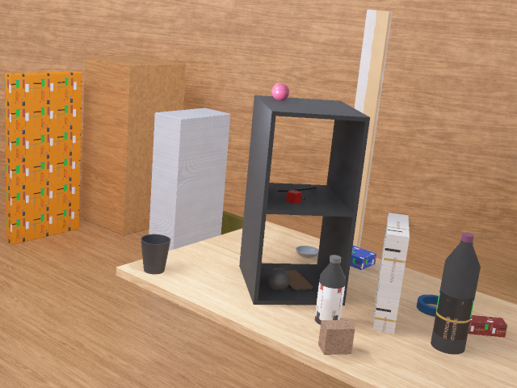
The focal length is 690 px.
Question: Camera distance of the surface at <73, 212>? I need it in m.
Answer: 4.36 metres

Question: depth of the cup near <154, 253>
I need it in m.
Answer: 2.06 metres

Question: Nearer to camera: the surface at <516, 69>, or the phone near <298, 282>?
Answer: The phone near <298, 282>

Question: quick check: the surface at <313, 244> or the bottle near <330, 292> closer to cam?
Answer: The bottle near <330, 292>

Question: Does the camera see the surface at <466, 327> from a shorter distance than the surface at <52, 10>? Return a boolean.
Answer: True

